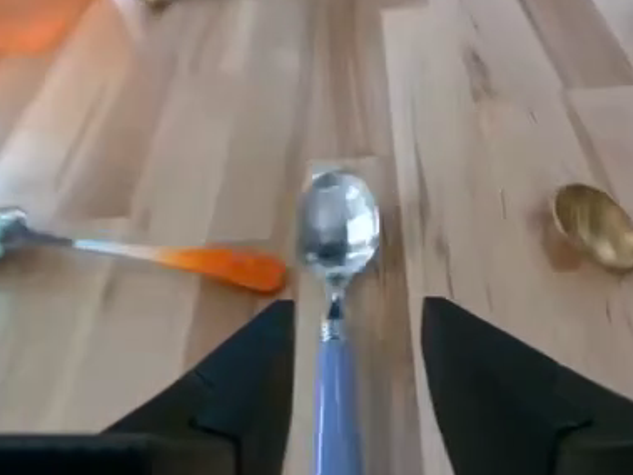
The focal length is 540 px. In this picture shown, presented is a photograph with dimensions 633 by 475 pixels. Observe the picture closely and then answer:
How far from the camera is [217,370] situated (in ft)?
0.239

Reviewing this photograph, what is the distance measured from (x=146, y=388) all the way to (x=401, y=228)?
0.123 m

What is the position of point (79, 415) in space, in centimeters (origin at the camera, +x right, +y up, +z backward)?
(-8.7, -6.6, -19.9)

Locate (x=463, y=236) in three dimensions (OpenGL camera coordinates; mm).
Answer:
(62, 0, -230)

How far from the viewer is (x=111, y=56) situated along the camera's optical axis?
14.32 inches

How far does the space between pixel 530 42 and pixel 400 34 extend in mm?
78

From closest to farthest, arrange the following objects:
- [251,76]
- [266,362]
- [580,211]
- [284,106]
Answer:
[266,362]
[580,211]
[284,106]
[251,76]

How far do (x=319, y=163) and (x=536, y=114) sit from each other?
4.46 inches

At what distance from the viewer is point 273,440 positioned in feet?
0.251

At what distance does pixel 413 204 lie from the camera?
246 mm

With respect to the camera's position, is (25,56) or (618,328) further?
(25,56)

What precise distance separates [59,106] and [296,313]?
0.221 meters

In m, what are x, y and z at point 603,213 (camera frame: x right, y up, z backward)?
(0.116, 0.010, -0.217)

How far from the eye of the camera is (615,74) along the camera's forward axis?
28.6 centimetres

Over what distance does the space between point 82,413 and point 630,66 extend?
0.314 m

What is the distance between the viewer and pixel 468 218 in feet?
0.777

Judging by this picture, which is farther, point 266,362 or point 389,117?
point 389,117

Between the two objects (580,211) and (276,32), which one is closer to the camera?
(580,211)

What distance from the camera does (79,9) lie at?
40.4 centimetres

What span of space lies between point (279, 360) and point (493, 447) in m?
0.032

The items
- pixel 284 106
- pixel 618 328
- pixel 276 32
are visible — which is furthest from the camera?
pixel 276 32

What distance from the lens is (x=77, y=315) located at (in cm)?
22.9

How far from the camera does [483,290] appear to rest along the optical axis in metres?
0.213
